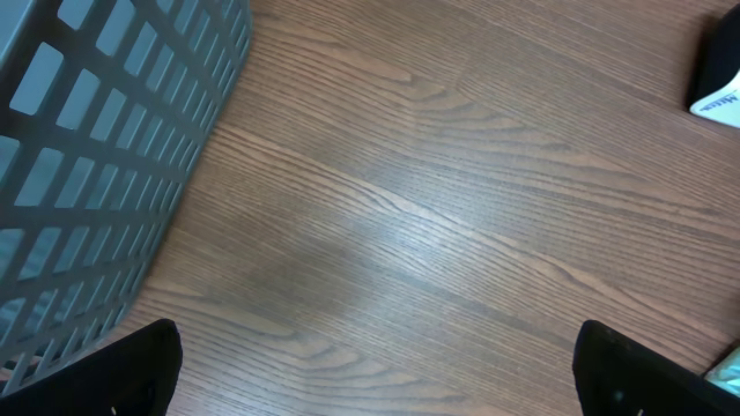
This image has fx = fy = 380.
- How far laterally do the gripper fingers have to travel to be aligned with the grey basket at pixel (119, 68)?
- My estimate is 11.9 cm to the left.
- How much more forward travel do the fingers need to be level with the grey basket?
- That'd be 11.6 cm.
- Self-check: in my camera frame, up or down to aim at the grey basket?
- Up, in the image.
